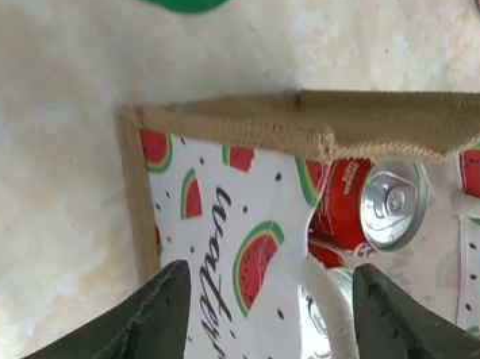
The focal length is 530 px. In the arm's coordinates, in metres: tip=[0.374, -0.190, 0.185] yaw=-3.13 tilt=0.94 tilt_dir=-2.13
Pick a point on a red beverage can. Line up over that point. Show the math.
Red beverage can: pixel (372, 208)
Going straight down, the gripper lands at: (89, 215)
Error right in the picture ~ 0.103 m
Error up in the picture ~ 0.006 m
Picture right, in the arm's axes = (cos(yaw), sin(yaw)) = (cos(-3.13), sin(-3.13)) = (-1.000, -0.012)
Picture up, in the arm's axes = (-sin(yaw), cos(yaw)) = (0.012, -1.000)
Move = error right * picture right + error up * picture up = 0.103 * (-1.000, -0.012) + 0.006 * (0.012, -1.000) = (-0.103, -0.007) m
New position = tip + move = (0.374, -0.190) + (-0.103, -0.007) = (0.271, -0.197) m
Distance to move = sqrt((-0.103)**2 + (-0.007)**2) = 0.103 m
Lined up already (within 0.02 m)? 0.103 >= 0.02, so no
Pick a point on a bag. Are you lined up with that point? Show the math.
Bag: pixel (225, 174)
Going straight down, the gripper lands at: (89, 215)
Error right in the picture ~ 0.033 m
Error up in the picture ~ 0.025 m
Picture right, in the arm's axes = (cos(yaw), sin(yaw)) = (cos(-3.13), sin(-3.13)) = (-1.000, -0.012)
Picture up, in the arm's axes = (-sin(yaw), cos(yaw)) = (0.012, -1.000)
Move = error right * picture right + error up * picture up = 0.033 * (-1.000, -0.012) + 0.025 * (0.012, -1.000) = (-0.033, -0.025) m
New position = tip + move = (0.374, -0.190) + (-0.033, -0.025) = (0.341, -0.215) m
Distance to move = sqrt((-0.033)**2 + (-0.025)**2) = 0.041 m
Lined up (within 0.02 m)? 0.041 >= 0.02, so no
